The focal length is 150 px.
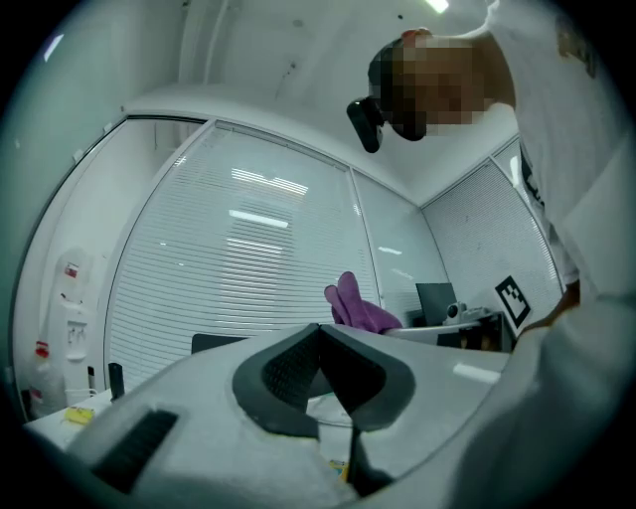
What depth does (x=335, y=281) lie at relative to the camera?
0.743 m

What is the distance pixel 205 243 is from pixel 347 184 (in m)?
1.135

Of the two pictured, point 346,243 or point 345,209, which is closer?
point 346,243

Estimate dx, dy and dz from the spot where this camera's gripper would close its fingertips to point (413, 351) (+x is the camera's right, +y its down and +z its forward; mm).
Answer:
(37, -7, -54)

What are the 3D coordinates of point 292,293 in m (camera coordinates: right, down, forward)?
(-0.109, 0.175, 0.621)

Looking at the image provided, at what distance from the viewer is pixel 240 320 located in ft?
1.600

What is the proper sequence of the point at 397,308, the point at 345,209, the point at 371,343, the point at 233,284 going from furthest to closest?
the point at 345,209, the point at 397,308, the point at 233,284, the point at 371,343

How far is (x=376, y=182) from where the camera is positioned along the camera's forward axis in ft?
4.987

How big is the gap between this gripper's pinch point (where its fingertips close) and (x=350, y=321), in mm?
37

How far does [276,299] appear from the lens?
58.2cm

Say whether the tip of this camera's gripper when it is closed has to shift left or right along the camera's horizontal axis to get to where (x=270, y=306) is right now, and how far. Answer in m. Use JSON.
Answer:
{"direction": "left", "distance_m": 0.195}

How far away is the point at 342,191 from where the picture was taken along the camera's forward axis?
3.709ft

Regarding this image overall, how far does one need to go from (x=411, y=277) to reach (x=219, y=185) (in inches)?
57.31

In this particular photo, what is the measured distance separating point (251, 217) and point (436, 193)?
89.01 inches

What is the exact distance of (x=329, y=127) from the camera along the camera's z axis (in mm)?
1618

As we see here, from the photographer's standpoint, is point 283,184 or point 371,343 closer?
point 371,343

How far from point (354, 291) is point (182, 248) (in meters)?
0.675

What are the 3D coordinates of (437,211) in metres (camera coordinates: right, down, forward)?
(1.599, -0.556, 1.661)

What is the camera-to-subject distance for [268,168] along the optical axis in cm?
88.0

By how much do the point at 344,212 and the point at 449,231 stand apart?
1.525m

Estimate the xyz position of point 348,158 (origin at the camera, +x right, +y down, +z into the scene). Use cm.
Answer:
(32.0, -100.4, 142.8)

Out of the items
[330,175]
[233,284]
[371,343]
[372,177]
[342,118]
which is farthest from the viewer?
[342,118]

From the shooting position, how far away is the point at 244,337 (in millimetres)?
467

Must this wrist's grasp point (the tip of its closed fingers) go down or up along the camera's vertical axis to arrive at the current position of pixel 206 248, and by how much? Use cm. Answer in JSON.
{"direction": "up", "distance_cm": 7.3}

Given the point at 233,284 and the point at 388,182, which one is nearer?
the point at 233,284

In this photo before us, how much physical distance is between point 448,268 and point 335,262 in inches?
63.84

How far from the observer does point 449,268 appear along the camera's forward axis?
57.09 inches
